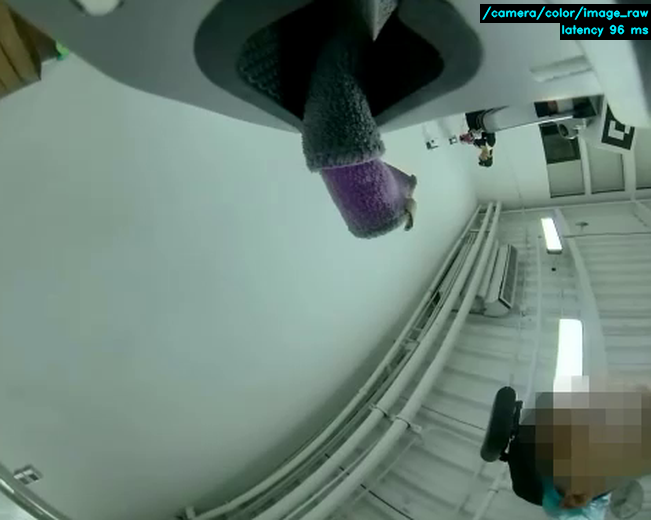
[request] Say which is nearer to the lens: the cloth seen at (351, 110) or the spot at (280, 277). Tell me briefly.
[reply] the cloth seen at (351, 110)
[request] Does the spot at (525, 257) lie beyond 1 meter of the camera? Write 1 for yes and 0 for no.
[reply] 1
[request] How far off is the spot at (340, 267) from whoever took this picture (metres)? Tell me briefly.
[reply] It's 1.4 meters away.
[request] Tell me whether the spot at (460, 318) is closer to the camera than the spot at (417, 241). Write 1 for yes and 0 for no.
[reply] 1
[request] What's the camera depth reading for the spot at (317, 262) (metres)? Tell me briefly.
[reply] 1.3 meters from the camera.
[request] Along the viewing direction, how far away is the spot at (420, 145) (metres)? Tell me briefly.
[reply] 2.1 meters, roughly.
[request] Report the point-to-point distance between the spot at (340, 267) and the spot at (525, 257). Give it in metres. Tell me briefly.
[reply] roughly 2.9 meters
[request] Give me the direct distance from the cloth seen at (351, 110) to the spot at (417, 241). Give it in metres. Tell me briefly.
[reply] They're about 2.2 meters apart.
